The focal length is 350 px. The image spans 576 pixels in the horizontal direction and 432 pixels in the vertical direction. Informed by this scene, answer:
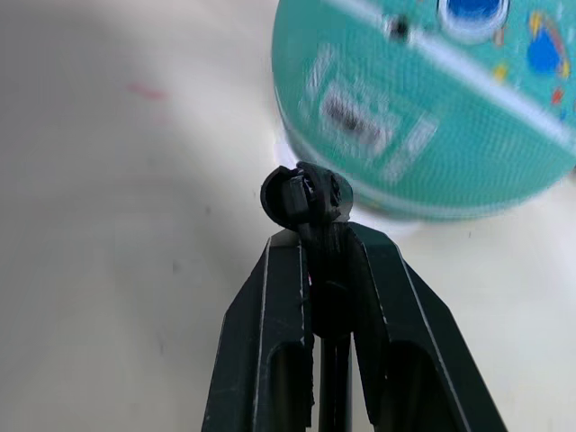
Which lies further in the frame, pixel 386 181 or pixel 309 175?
pixel 386 181

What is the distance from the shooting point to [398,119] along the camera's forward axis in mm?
133

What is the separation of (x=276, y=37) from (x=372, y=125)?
0.063m

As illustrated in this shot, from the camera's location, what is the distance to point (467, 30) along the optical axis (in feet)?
0.391

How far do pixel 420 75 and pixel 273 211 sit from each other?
0.264 feet

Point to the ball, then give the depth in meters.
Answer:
(432, 109), 0.128 meters

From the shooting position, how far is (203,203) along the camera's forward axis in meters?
0.182

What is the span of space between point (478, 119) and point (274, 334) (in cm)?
11.4

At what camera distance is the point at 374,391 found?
2.55 inches

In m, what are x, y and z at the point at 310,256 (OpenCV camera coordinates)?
(0.005, 0.010, 0.084)

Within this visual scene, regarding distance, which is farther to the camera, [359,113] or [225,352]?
[359,113]

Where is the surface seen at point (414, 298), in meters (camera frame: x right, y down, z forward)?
(0.023, 0.016, 0.064)

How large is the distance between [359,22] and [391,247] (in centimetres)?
9.2

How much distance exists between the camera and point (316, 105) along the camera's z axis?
0.148 meters

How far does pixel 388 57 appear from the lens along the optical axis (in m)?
0.125

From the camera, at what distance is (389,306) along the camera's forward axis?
0.204 feet

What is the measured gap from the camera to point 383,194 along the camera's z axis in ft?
0.510

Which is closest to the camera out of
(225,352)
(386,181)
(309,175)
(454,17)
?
(225,352)
